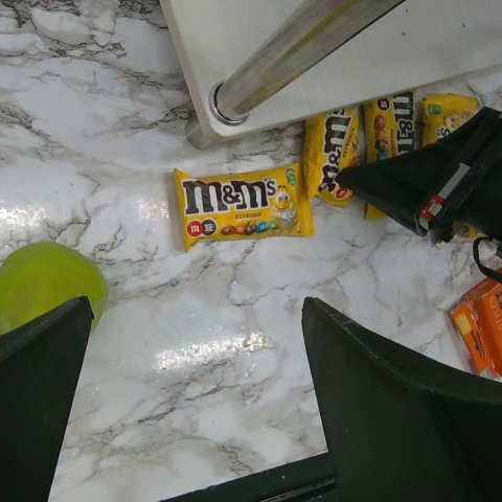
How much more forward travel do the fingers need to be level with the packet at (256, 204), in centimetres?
around 16.1 cm
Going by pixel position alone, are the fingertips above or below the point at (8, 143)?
below
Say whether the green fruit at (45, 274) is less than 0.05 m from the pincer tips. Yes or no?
no
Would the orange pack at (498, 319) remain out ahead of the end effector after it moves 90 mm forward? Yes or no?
yes
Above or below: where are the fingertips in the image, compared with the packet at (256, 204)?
below
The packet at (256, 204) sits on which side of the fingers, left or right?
right
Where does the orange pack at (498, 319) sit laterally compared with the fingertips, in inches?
right: 12.2 in
